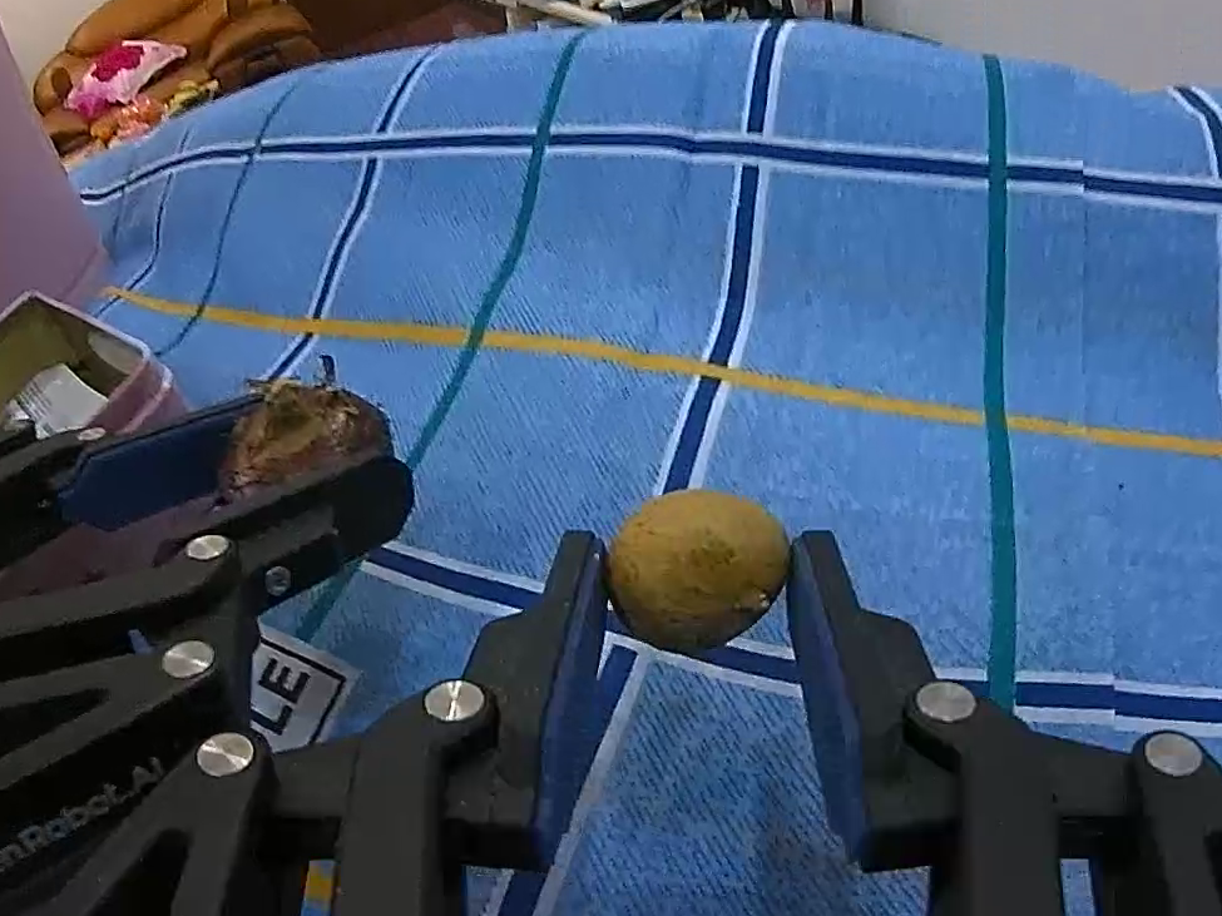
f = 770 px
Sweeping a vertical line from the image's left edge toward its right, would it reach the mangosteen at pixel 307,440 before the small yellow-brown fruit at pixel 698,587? yes
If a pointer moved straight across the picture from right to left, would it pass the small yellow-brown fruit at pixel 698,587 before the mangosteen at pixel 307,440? yes
